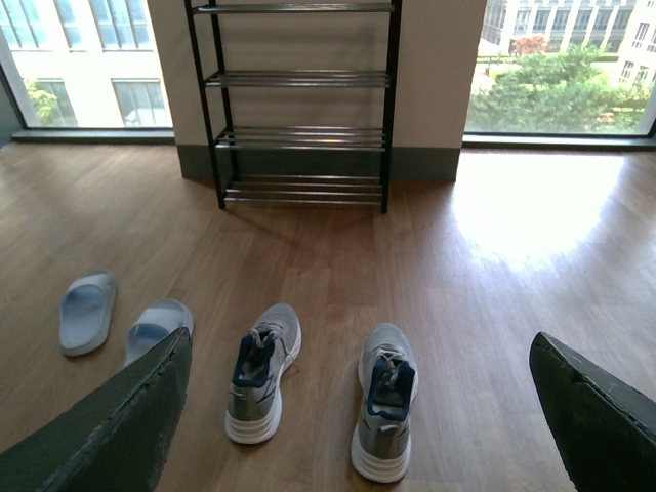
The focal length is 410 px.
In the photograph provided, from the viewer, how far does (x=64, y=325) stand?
0.81m

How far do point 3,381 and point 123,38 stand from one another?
1.52 meters

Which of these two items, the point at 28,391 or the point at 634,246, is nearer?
the point at 28,391

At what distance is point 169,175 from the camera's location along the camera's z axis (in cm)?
146.4

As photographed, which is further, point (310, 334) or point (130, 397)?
point (310, 334)

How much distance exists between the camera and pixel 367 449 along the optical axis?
22.15 inches

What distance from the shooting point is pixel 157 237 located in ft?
3.61

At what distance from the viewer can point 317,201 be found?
4.045 ft

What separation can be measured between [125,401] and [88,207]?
54.42 inches

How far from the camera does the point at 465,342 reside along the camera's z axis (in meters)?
0.78

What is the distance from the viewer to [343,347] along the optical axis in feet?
2.52

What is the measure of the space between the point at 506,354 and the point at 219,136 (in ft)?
3.49

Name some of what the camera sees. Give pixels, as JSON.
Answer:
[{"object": "shoe rack", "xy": [297, 133]}]

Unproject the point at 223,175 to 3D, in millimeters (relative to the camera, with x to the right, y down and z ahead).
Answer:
(-367, -264, 1433)

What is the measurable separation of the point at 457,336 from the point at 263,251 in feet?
1.68

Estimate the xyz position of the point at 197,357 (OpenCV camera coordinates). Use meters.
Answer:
(-0.243, 0.197, 0.754)

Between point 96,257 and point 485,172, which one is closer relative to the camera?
point 96,257

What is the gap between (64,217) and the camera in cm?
120.0
